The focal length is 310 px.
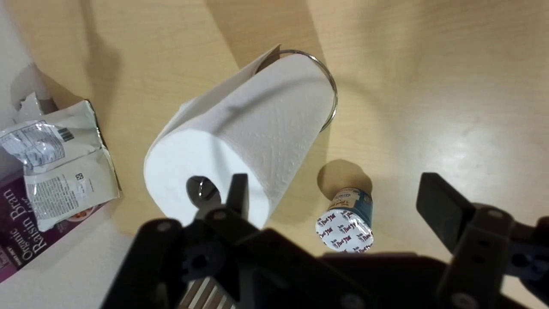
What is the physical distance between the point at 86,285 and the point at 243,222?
42.47 inches

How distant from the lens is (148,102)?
70.4cm

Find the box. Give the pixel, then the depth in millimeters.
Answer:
(25, 234), 756 millimeters

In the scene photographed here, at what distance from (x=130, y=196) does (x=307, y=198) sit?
570 millimetres

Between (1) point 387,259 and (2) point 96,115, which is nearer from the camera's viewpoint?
(1) point 387,259

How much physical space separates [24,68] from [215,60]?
572 mm

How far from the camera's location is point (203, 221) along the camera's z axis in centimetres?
11.3

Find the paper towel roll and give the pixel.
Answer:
(246, 132)

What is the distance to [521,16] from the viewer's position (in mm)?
372

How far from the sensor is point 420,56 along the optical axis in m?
0.436

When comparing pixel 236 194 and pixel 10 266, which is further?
pixel 10 266

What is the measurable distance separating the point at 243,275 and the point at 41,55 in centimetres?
93.2

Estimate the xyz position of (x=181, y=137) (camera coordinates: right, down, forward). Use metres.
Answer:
(-0.085, -0.016, 0.281)

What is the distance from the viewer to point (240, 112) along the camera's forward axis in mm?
312

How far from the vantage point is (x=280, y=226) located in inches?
28.41

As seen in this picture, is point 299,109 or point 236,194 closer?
point 236,194

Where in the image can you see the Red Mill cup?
[345, 229]

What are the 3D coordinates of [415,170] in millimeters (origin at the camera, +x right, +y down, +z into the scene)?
(230, 25, 522)

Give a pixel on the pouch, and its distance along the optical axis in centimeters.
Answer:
(70, 183), 77.1 centimeters

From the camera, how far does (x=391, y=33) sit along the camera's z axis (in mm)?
436

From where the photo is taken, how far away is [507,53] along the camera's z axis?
39.5 centimetres
